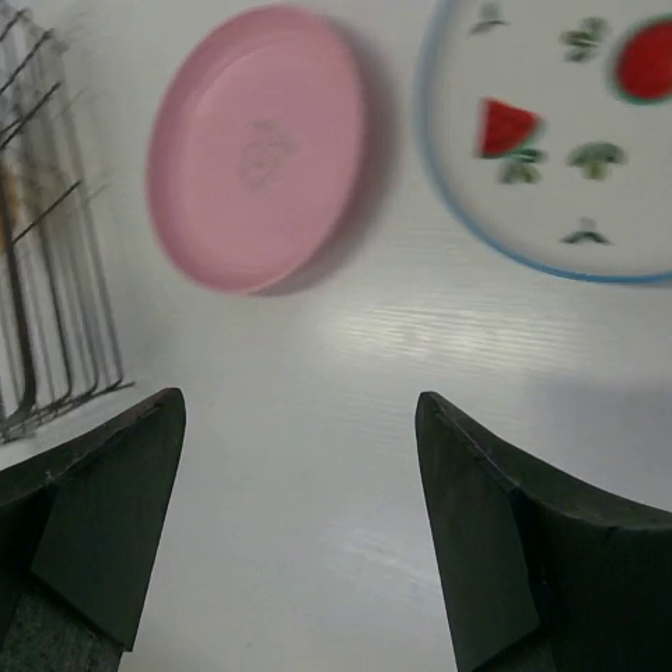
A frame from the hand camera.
how far do I still have to push forward to be even with the pink plate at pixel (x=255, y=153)
[meters] Use a full sentence.
=> Measured along the approach axis, the fingertips are short of the pink plate by 0.279m.
Which way is the pink plate from the gripper, left or right? Use a full sentence.
=> To grasp the pink plate, the jaws have to slide left.
